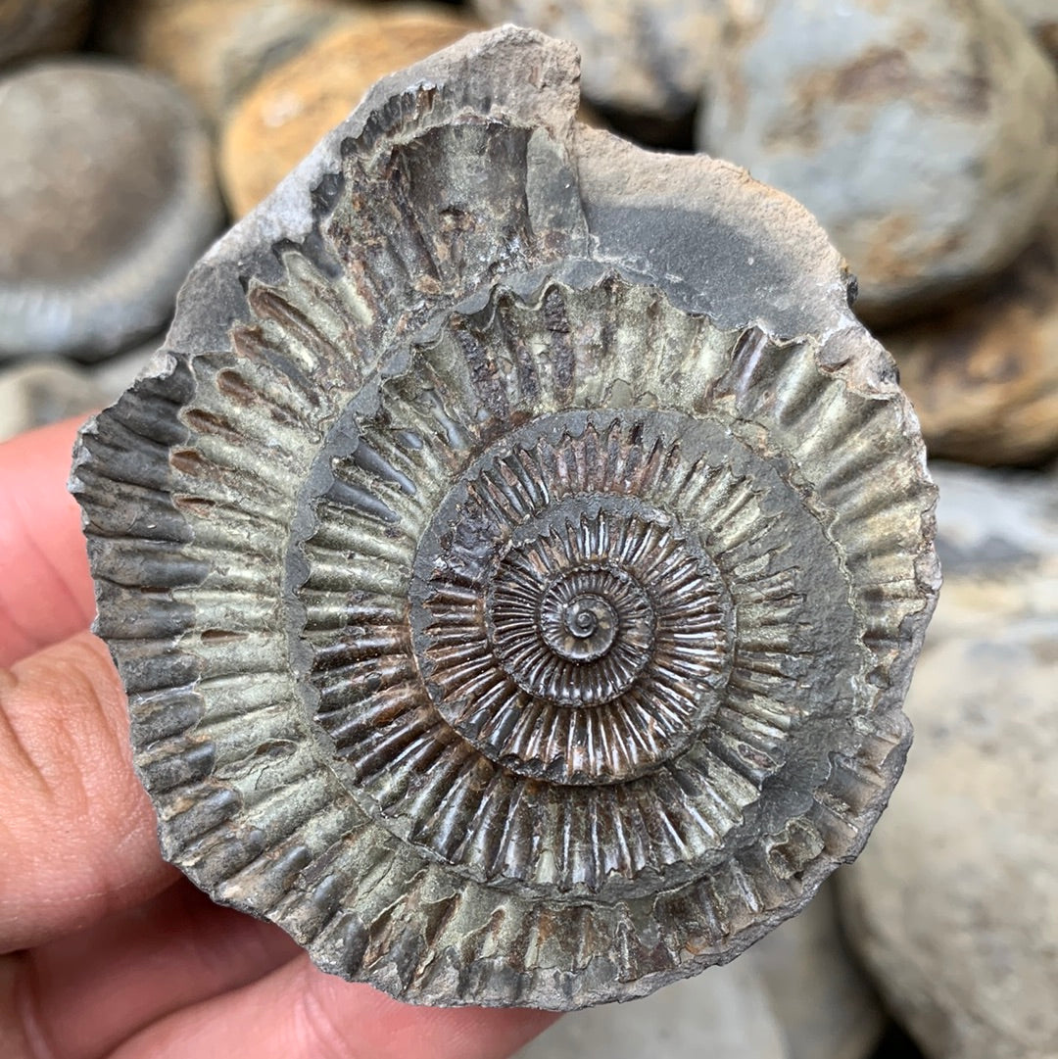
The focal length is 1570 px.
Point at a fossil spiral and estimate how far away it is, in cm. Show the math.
Location: (509, 553)
Opposite edges: (480, 35), (547, 1006)
Size in the image = √((547 − 480)² + (1006 − 35)²) = 973 px
Actual size ≈ 8.8 cm
Depth = focal length × actual size / size in the image = 1570 × 8.8 / 973 = 14.2 cm
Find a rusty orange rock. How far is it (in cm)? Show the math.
Location: (322, 93)
Opposite edges: (222, 173), (439, 7)
Size in the image = √((439 − 222)² + (173 − 7)²) = 273 px
Actual size ≈ 4.2 cm
Depth = focal length × actual size / size in the image = 1570 × 4.2 / 273 = 24.2 cm
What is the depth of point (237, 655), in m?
0.144
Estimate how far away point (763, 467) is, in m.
0.140
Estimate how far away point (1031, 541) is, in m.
0.229
